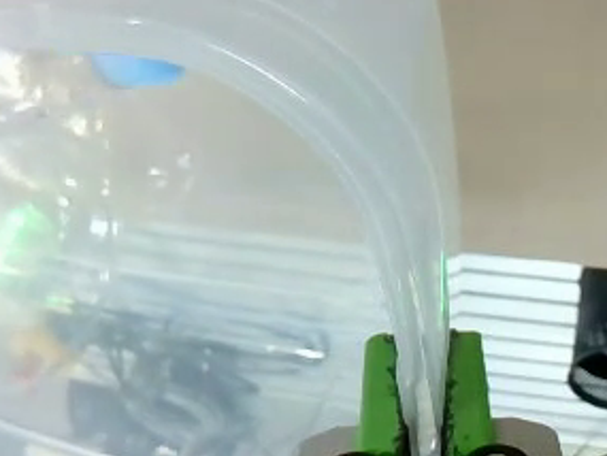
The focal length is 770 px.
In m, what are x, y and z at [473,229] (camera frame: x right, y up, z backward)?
(0.090, -0.001, -0.405)

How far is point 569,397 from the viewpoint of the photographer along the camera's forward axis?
717 millimetres

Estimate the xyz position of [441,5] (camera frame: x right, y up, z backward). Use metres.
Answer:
(0.057, 0.095, -0.315)

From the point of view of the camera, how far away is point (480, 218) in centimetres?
39.7

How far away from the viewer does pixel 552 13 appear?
30.0cm

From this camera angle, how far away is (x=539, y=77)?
1.067 feet

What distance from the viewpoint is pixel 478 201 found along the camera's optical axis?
38.9 centimetres

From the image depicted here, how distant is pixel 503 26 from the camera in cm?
31.3

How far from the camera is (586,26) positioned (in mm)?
299

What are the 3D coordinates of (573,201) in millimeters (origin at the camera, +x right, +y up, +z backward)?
(134, 13, -368)

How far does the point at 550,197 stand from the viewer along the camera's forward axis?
0.372 meters

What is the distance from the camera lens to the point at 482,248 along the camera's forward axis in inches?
16.28
